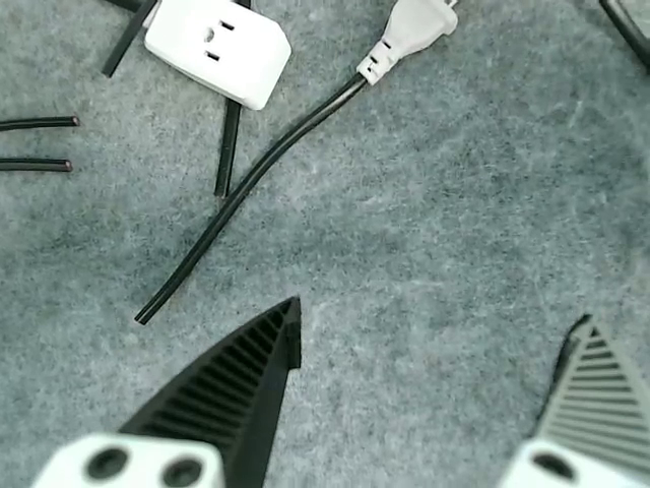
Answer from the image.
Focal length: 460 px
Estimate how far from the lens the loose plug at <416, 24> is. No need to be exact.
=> 17 cm
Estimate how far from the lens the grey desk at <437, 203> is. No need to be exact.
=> 18 cm
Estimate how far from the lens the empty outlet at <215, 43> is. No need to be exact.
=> 17 cm
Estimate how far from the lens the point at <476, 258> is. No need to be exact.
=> 18 cm
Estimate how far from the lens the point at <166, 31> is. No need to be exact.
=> 17 cm
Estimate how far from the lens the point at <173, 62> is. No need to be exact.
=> 17 cm
